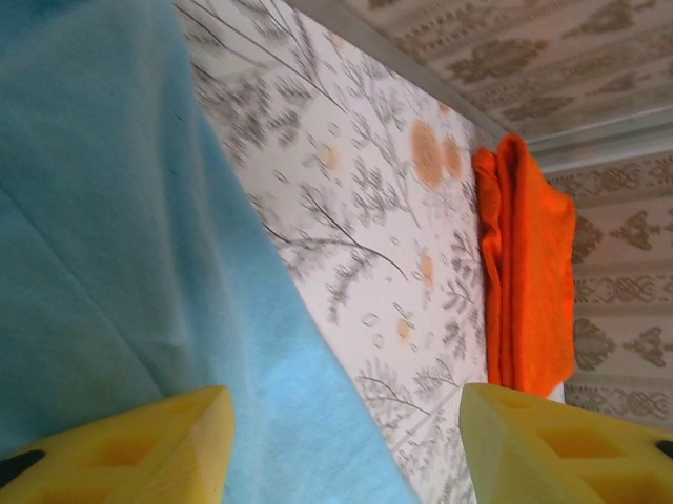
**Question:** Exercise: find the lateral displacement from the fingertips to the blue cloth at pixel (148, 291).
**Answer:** Left: 4.6 centimetres

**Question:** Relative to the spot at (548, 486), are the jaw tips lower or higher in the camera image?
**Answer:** Higher

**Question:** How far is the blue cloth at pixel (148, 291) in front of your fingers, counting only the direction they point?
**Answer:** 1.2 centimetres

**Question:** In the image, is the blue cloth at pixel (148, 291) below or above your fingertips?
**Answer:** Above

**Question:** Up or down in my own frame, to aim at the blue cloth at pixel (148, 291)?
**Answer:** Up

